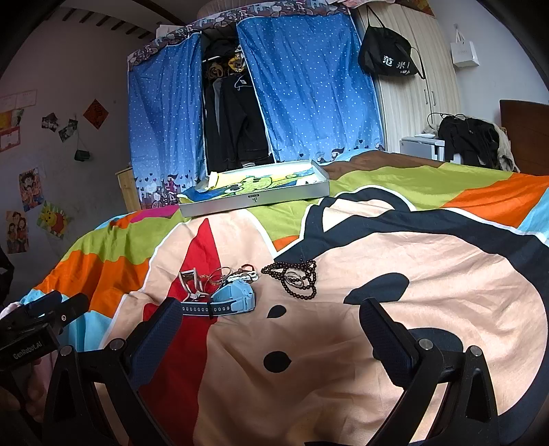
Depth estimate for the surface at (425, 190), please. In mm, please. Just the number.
379

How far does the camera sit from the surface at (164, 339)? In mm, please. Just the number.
81

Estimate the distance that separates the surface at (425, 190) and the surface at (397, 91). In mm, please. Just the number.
980

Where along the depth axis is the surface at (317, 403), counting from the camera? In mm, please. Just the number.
134

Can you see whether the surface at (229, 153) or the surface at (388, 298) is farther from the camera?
surface at (229, 153)

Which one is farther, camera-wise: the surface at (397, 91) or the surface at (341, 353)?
surface at (397, 91)

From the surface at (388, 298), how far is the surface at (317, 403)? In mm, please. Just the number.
174

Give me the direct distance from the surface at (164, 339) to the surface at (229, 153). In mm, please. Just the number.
1226

